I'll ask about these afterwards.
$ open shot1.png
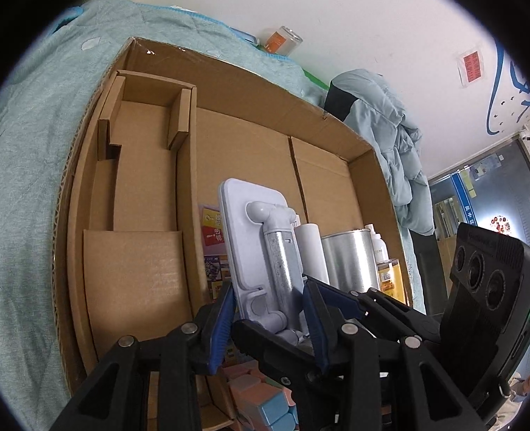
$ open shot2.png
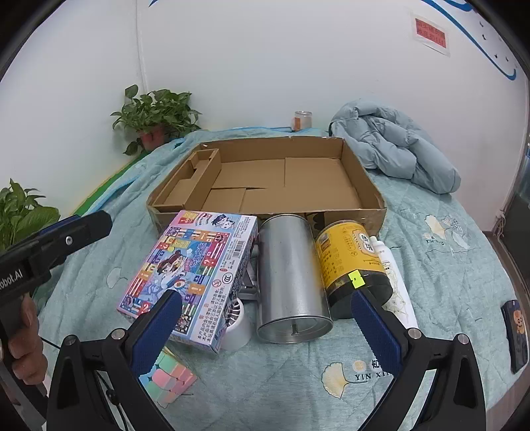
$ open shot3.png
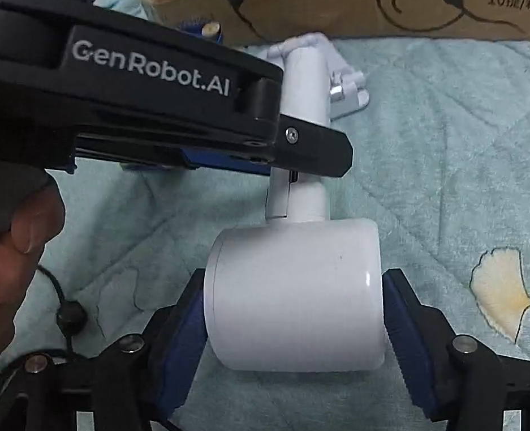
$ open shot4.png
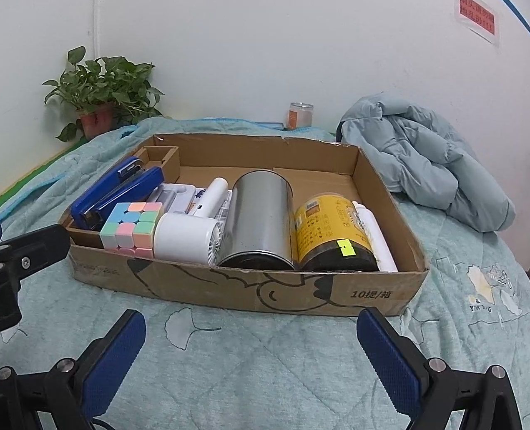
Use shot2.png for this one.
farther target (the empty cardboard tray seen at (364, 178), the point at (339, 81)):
point at (339, 81)
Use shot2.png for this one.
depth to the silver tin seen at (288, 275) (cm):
21.8
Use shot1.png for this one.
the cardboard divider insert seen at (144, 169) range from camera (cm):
13.9
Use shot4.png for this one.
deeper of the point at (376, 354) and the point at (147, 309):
point at (147, 309)
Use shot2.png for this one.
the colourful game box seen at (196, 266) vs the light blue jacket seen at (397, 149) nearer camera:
colourful game box
